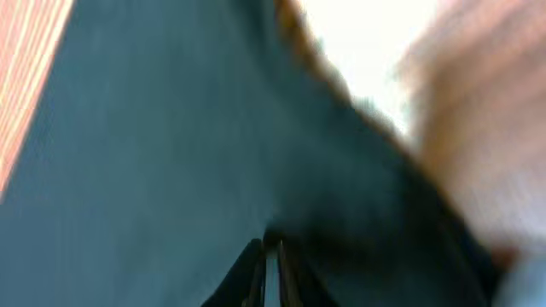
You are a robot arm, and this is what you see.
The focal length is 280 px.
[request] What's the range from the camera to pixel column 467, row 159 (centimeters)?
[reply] About 7.3 cm.
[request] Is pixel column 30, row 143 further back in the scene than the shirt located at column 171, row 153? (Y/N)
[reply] Y.
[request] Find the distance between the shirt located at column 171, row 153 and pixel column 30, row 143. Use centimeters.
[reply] About 12.2 cm.
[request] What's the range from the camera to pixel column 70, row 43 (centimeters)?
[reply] About 13.8 cm.
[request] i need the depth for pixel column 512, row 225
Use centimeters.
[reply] About 7.1 cm.
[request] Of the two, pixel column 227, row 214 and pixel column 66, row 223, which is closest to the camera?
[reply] Pixel column 227, row 214.
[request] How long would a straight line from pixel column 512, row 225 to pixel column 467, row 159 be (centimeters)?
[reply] About 2.0 cm.
